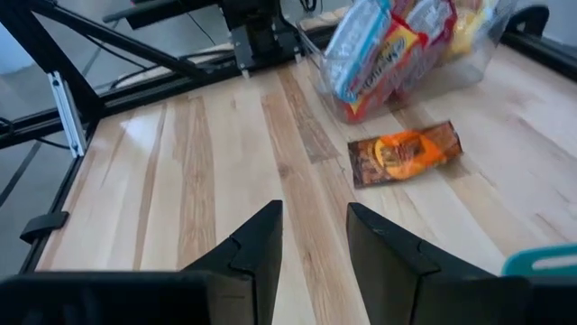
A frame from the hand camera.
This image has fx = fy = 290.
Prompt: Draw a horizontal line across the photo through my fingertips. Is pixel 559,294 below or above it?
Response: below

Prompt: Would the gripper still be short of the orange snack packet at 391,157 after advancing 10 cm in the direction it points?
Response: yes

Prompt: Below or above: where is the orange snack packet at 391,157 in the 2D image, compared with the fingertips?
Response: above

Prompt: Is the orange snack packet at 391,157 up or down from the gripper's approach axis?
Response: down

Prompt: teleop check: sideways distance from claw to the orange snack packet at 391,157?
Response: right by 114 mm

